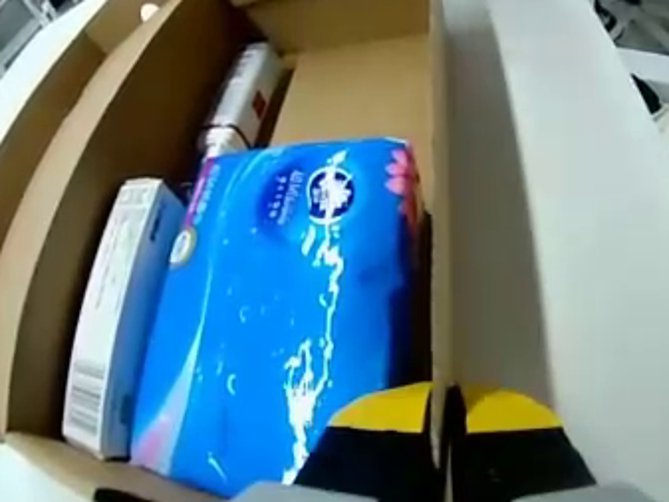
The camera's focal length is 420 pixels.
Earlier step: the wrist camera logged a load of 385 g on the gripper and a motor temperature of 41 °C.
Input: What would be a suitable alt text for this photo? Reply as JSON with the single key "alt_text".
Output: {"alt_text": "Black and yellow gripper fingers at the wall of an open cardboard box holding packaged goods"}
Input: Pixel (185, 280) — depth in centimeters? Format: JSON
Output: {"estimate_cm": 15}
Input: How far off is the white carton seen at (118, 310) from whoever took this picture in centimeters? Format: JSON
Output: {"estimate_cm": 15}
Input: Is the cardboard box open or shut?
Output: The cardboard box is open.
Input: Along the viewing direction, how far away is the bottle seen at (237, 100) in centimeters? Format: JSON
Output: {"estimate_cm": 23}
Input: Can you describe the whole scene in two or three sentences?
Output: A brown cardboard box holds a shiny blue plastic pack, a slim white carton and a white bottle-like container. Black and yellow gripper fingers reach in at the bottom, on either side of the box's wall. The box rests on a pale surface.
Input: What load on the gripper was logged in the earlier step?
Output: The logged load on the gripper was 385 g.
